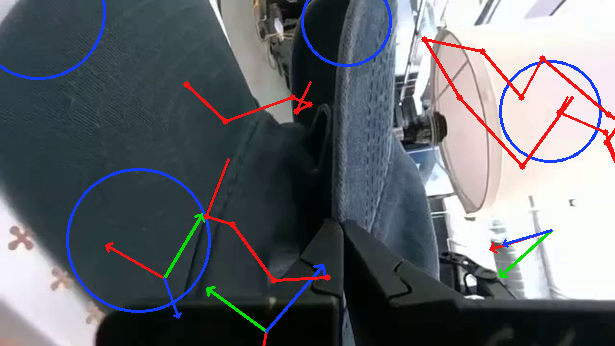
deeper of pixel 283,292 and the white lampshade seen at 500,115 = the white lampshade seen at 500,115
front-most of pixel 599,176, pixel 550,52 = pixel 550,52
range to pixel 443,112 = 43.9 centimetres
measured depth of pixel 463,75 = 36.4 centimetres
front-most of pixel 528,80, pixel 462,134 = pixel 528,80
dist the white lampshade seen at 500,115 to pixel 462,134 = 5.4 centimetres
